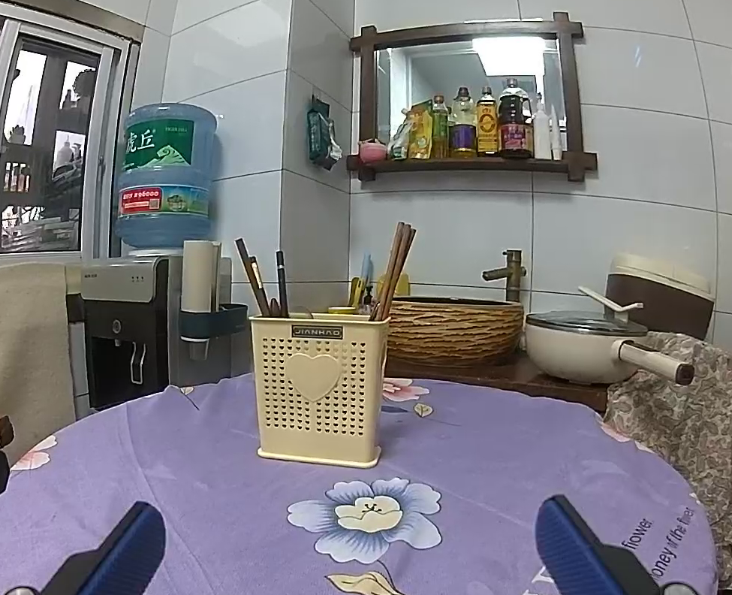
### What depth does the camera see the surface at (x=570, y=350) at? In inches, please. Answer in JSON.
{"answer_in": 32.9}

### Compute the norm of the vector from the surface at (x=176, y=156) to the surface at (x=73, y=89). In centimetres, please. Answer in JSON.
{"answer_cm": 49.1}

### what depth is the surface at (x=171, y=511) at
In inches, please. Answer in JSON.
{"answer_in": 13.2}

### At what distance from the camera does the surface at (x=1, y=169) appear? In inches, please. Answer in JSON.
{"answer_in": 35.6}

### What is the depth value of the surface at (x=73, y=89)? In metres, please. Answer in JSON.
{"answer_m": 1.077}

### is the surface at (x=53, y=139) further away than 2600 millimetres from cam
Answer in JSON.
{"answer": false}

